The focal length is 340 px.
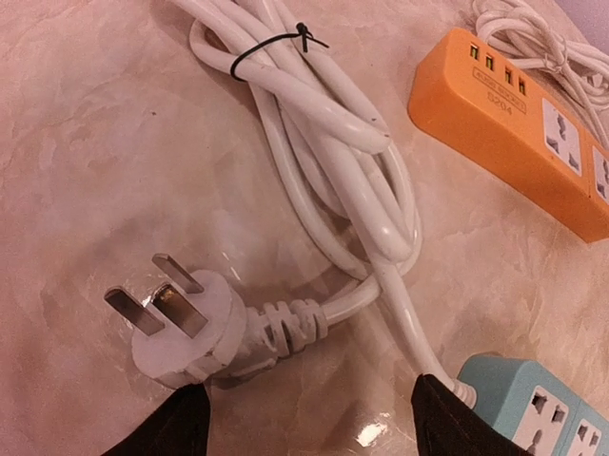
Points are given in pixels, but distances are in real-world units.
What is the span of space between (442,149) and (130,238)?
0.137 m

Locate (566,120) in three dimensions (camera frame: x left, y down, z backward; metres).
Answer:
(-0.143, -0.059, -0.138)

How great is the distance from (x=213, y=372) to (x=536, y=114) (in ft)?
0.564

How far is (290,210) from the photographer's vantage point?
0.402 feet

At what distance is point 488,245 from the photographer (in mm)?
141

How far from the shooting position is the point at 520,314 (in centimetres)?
13.8

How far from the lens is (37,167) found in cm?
10.1

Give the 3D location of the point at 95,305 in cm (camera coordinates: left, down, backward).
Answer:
(7.2, 2.6, -9.8)

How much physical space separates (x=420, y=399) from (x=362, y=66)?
0.142 meters

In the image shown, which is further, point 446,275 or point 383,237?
point 446,275

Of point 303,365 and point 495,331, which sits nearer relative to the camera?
point 303,365

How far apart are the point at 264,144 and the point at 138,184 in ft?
0.163

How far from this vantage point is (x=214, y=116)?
4.86 inches

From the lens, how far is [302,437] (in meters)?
0.104

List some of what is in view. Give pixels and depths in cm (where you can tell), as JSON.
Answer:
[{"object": "coiled cord", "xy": [324, 143]}, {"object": "teal power strip", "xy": [533, 409], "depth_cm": 9.4}, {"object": "black tie", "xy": [303, 32]}]

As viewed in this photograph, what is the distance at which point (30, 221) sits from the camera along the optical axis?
9.7 centimetres

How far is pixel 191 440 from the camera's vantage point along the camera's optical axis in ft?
0.259

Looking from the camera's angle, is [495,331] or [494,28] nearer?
[495,331]
